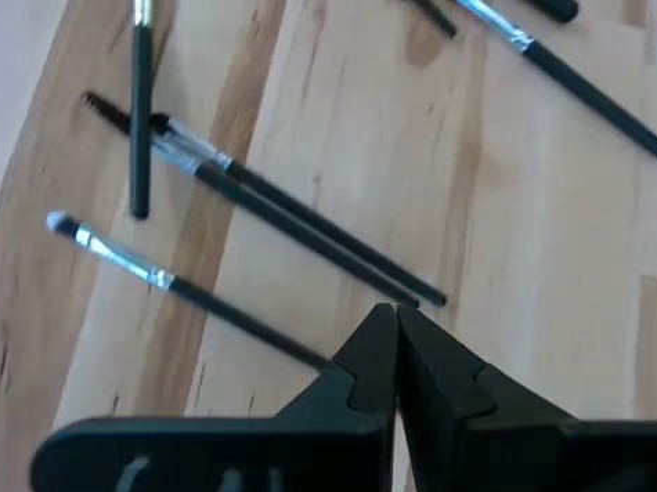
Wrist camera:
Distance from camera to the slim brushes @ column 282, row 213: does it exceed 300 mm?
no
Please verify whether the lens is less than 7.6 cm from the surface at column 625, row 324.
no
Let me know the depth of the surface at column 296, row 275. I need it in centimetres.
The depth is 18.2 cm.
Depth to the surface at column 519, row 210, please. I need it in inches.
7.6 in.
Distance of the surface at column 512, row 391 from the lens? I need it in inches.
Approximately 2.5 in.
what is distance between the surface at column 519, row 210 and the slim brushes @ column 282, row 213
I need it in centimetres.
Around 10.3 cm.
